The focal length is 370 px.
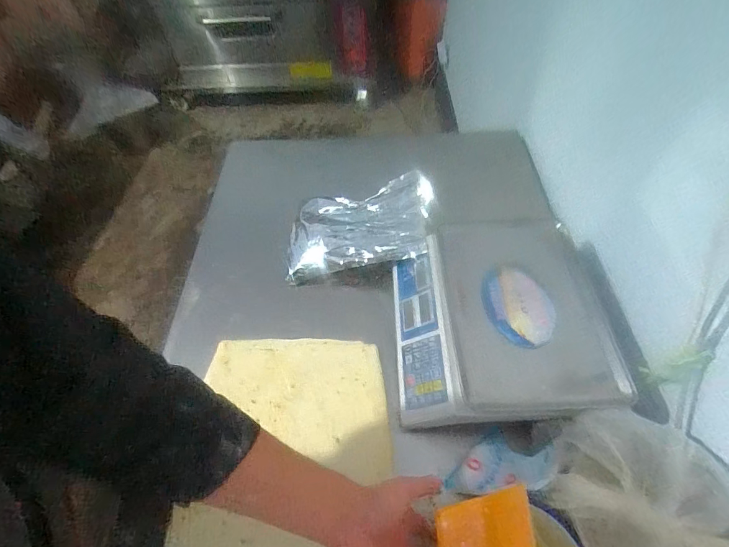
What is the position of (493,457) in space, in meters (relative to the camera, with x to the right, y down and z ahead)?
(0.181, 0.258, 0.521)

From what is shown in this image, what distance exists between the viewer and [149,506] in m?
0.522

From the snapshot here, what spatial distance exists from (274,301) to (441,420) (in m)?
0.418

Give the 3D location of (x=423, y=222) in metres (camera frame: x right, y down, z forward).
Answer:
(0.118, -0.102, 0.740)

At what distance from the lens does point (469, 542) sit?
1.177 ft

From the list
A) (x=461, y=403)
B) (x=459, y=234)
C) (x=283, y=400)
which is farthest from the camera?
(x=459, y=234)

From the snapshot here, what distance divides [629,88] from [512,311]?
55.2 centimetres

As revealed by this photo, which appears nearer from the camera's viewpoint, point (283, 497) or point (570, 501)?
point (283, 497)

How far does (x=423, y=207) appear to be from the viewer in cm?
77.4

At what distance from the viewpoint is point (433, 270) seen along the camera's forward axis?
26.38 inches

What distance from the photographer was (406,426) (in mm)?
572

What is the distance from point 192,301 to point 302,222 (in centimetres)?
28.2

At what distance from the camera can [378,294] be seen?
2.529ft

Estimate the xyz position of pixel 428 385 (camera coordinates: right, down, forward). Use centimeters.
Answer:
(9.9, 17.2, 57.0)

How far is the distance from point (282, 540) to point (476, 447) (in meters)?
0.302

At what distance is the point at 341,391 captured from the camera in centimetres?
62.4

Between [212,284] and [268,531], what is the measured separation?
47.2cm

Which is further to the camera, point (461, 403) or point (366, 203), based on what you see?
point (366, 203)

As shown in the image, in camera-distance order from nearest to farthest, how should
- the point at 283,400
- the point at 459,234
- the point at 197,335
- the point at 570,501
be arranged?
the point at 570,501 < the point at 283,400 < the point at 459,234 < the point at 197,335

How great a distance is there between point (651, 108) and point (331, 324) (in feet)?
2.404

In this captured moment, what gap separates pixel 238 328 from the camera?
78.9 cm

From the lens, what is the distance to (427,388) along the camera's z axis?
22.43 inches

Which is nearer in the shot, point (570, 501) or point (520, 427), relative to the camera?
point (570, 501)
